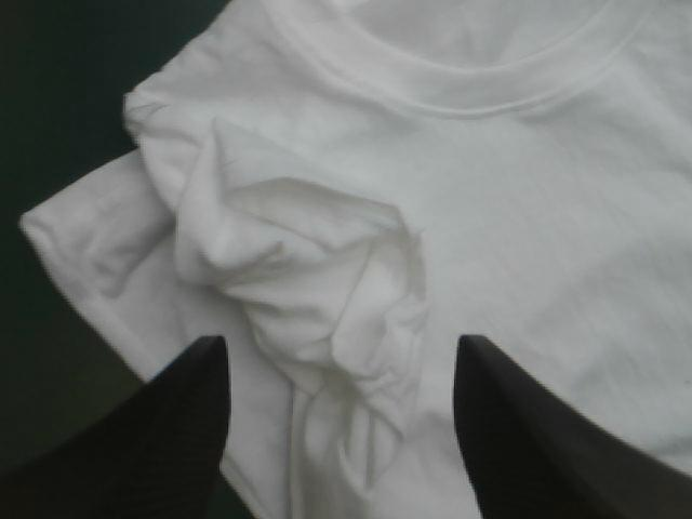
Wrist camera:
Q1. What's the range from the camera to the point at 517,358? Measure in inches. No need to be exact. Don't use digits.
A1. ten inches

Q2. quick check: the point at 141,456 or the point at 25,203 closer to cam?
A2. the point at 141,456

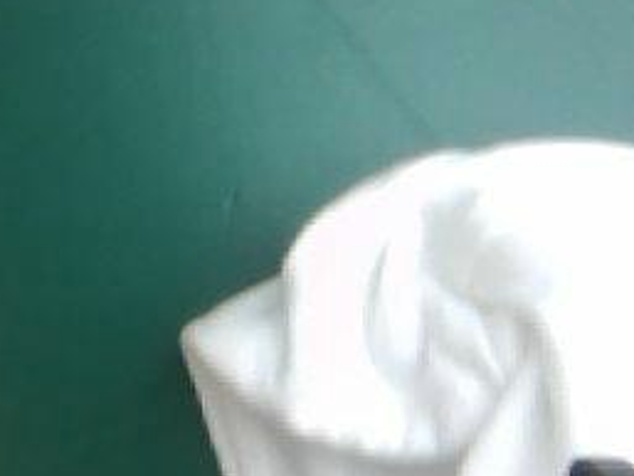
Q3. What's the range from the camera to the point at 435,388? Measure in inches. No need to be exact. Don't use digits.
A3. eight inches

